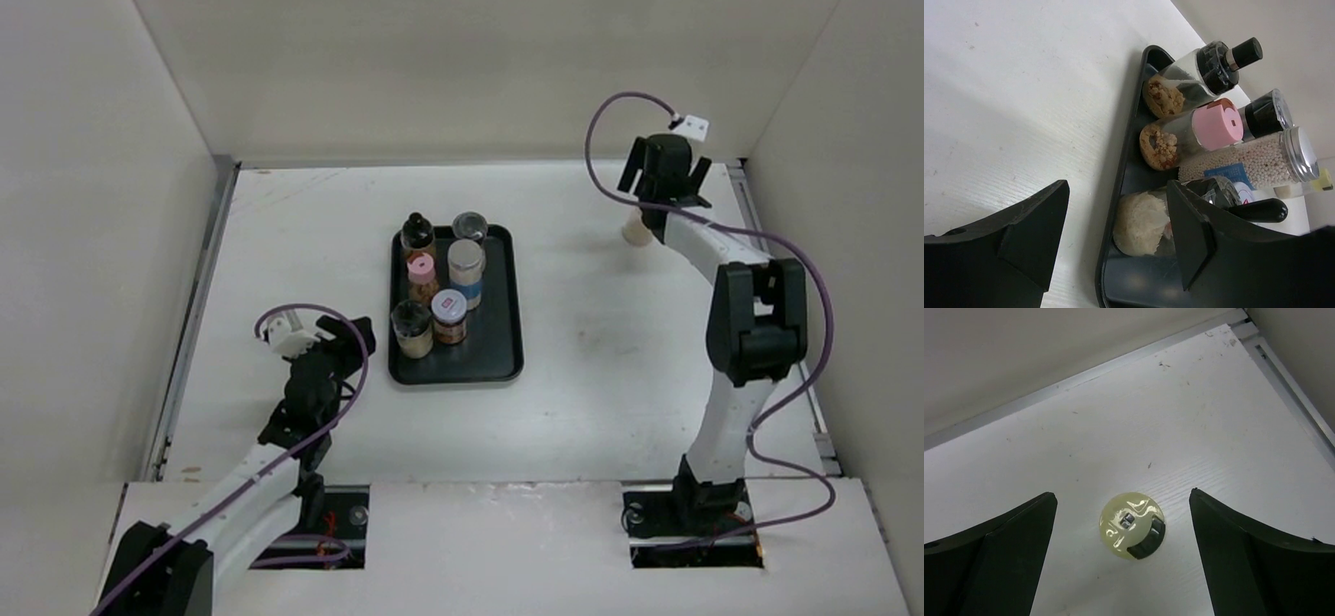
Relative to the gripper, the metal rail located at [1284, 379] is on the right.
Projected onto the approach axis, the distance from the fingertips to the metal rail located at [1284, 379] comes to 8 inches.
